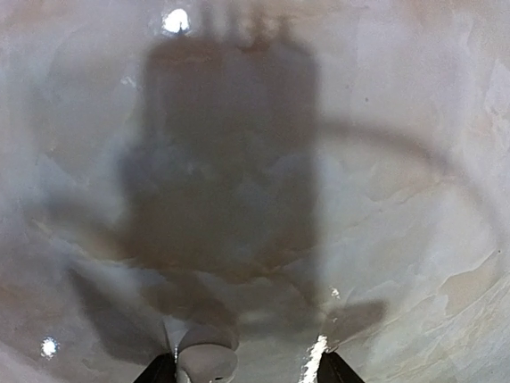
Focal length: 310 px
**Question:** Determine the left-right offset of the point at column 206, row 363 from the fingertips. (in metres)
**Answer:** left by 0.012

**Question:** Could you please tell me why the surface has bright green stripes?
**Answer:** The surface doesn't have green stripes; it has a pale grey and beige marble-like pattern.

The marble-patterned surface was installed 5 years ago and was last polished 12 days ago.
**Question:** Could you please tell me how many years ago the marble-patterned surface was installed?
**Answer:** 5 years ago.

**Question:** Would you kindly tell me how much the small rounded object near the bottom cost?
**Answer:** I can't tell its price from the photo.

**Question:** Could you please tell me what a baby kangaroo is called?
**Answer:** A joey.

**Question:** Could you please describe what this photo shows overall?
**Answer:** The photo looks down at a shiny, marble-patterned surface in pale grey and beige with faint veins. A large dark shadow falls across much of it, and bright reflections of light show in several spots. At the bottom edge there are dark gripper tips and a small, pale, rounded object.

